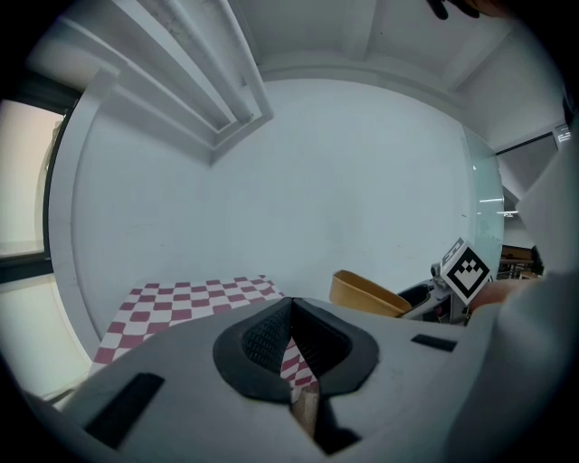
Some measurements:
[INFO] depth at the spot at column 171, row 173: 68.0 cm.
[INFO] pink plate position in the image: No pink plate visible.
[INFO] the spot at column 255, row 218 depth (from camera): 97.3 cm.
